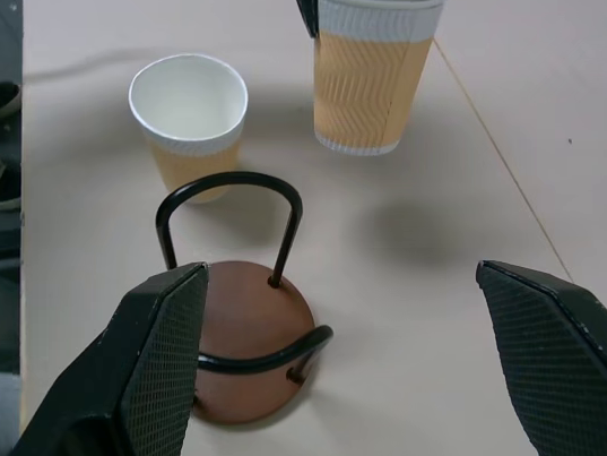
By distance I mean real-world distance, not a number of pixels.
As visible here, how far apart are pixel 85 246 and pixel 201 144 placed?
0.117 metres

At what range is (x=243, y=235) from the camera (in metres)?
0.330

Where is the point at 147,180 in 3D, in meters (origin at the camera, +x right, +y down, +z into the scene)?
(-0.119, -0.036, 0.339)

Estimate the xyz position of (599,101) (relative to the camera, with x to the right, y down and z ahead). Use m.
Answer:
(0.313, -0.134, 0.476)

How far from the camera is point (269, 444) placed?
27.0 centimetres

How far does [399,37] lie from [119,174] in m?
0.227

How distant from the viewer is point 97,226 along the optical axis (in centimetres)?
31.5

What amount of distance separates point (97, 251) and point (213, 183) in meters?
0.149

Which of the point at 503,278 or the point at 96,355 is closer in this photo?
the point at 96,355

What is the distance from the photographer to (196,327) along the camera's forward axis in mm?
95

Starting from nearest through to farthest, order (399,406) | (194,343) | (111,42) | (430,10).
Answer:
(194,343) → (430,10) → (399,406) → (111,42)

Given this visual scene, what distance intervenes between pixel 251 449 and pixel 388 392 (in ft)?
0.313

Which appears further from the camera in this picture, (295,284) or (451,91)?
(451,91)

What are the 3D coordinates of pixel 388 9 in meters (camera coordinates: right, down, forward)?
(0.039, -0.101, 0.209)

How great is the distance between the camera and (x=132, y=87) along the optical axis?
0.892 ft

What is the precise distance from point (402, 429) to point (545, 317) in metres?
0.239

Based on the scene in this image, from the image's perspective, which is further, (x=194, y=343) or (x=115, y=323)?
(x=194, y=343)

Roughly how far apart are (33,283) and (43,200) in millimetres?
63

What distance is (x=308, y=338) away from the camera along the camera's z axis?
0.594 feet

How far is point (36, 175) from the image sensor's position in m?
0.325

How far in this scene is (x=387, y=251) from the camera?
346 mm

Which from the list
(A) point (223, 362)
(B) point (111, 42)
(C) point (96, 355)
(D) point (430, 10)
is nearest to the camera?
(C) point (96, 355)

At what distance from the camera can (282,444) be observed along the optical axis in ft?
0.889
